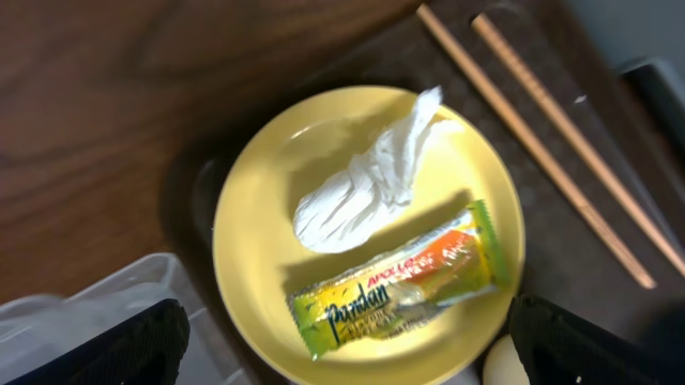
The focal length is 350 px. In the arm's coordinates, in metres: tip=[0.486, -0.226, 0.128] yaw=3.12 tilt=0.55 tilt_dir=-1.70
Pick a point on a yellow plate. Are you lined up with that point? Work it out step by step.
Yellow plate: at (303, 148)
Where the gripper would land: (330, 264)
Gap right in the image ≈ -0.018 m
Gap up in the image ≈ 0.073 m
Image right, in the arm's axes = (cos(yaw), sin(yaw)) = (cos(3.12), sin(3.12)) = (-1.000, 0.022)
Image up, in the arm's axes = (-sin(yaw), cos(yaw)) = (-0.022, -1.000)
Move = gap right × image right + gap up × image up = -0.018 × (-1.000, 0.022) + 0.073 × (-0.022, -1.000) = (0.016, -0.073) m
Goal = tip + move = (0.486, -0.226) + (0.016, -0.073) = (0.502, -0.299) m
Distance to move = √(0.016² + (-0.073)²) = 0.075 m
Lined up (within 0.02 m)? 0.075 ≥ 0.02, so no
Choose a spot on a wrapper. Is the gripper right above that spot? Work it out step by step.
Wrapper: at (381, 299)
Where the gripper would land: (330, 264)
Gap right in the image ≈ 0.032 m
Gap up in the image ≈ -0.021 m
Image right, in the arm's axes = (cos(yaw), sin(yaw)) = (cos(3.12), sin(3.12)) = (-1.000, 0.022)
Image up, in the arm's axes = (-sin(yaw), cos(yaw)) = (-0.022, -1.000)
Move = gap right × image right + gap up × image up = 0.032 × (-1.000, 0.022) + (-0.021) × (-0.022, -1.000) = (-0.032, 0.022) m
Goal = tip + move = (0.486, -0.226) + (-0.032, 0.022) = (0.454, -0.204) m
Distance to move = √((-0.032)² + 0.022²) = 0.039 m
Lined up (within 0.02 m)? 0.039 ≥ 0.02, so no
